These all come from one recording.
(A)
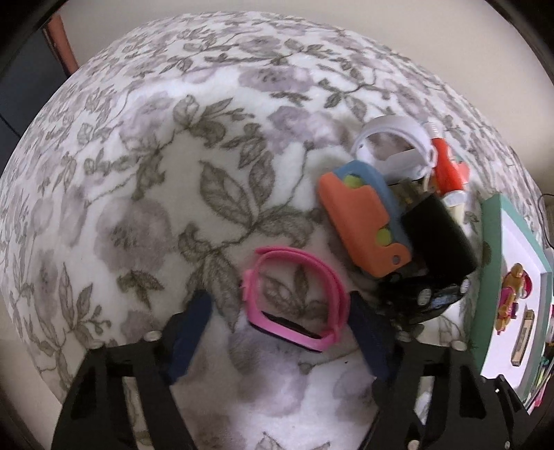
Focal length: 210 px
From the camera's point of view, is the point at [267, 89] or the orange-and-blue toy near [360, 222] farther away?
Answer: the point at [267, 89]
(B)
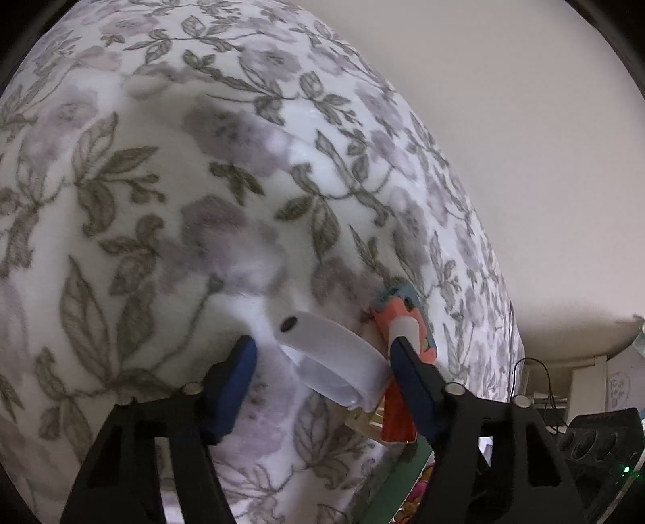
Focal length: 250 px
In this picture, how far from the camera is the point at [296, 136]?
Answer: 15.2 centimeters
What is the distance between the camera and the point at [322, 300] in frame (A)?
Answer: 12.2 centimeters
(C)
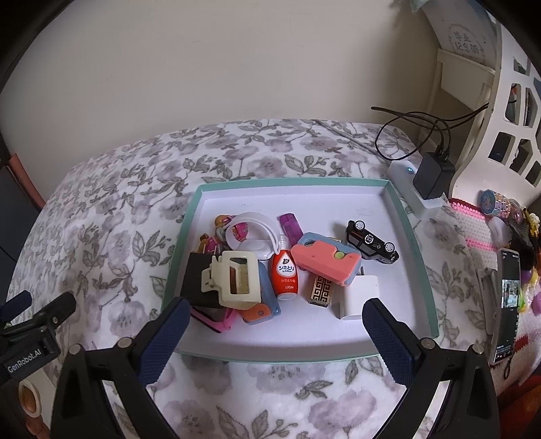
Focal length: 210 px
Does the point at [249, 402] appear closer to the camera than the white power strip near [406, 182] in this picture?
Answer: yes
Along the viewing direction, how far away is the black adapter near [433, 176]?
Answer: 21.9 centimeters
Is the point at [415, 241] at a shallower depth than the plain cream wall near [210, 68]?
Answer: yes
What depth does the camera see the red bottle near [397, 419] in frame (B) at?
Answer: 10.9 centimeters
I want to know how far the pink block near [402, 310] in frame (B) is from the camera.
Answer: 15.8 centimeters
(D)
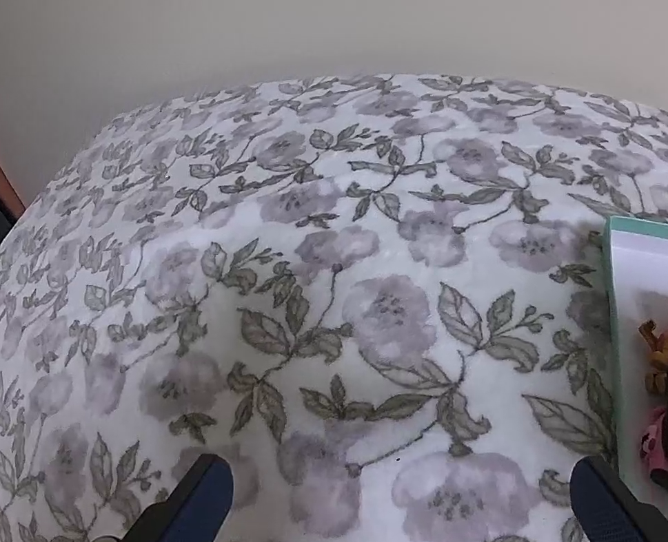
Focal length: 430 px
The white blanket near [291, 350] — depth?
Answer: 28.5 centimeters
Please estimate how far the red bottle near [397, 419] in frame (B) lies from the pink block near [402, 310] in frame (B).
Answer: 7.3 centimeters
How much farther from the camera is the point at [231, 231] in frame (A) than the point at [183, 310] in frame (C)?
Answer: 3.2 centimeters
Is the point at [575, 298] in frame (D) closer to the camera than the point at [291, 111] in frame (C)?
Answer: yes
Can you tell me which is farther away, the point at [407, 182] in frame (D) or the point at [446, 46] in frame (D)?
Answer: the point at [446, 46] in frame (D)
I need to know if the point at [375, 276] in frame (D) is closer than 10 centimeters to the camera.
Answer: no
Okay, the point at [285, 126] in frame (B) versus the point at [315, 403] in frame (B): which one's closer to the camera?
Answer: the point at [315, 403] in frame (B)
